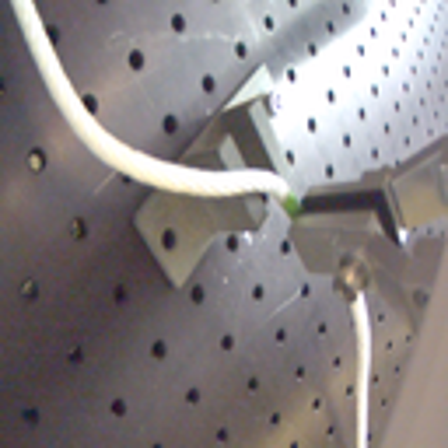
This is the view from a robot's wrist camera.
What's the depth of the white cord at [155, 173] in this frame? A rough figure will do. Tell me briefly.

The white cord at [155, 173] sits 114mm from the camera.

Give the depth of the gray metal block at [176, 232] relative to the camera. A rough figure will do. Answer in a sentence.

As far as I can tell, the gray metal block at [176, 232] is 144mm from the camera.

